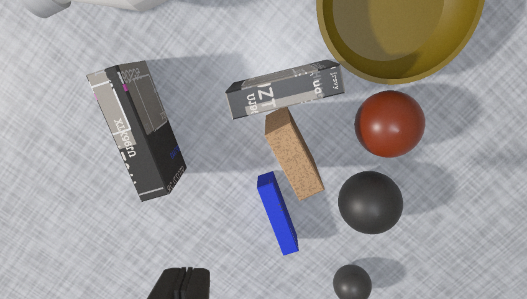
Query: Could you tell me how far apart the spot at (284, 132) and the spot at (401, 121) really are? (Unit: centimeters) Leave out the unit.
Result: 6.5
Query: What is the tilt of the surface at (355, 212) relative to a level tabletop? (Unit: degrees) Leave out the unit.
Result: 39
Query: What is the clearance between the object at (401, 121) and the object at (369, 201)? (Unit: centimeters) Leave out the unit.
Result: 1.2
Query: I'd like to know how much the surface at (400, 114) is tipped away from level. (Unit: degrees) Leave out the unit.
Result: 27
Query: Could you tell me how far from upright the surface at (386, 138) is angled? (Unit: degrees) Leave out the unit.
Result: 67
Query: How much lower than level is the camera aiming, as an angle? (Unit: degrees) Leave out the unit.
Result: 73
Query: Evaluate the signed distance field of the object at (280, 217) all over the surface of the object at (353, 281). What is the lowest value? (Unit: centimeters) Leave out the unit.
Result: 3.7
